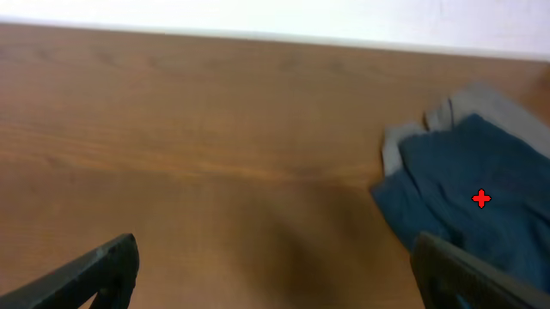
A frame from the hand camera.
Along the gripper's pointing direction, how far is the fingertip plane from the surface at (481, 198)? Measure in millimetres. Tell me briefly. 190 mm in the pointing direction.
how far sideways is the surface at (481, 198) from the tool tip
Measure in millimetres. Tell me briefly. That's 233 mm right.
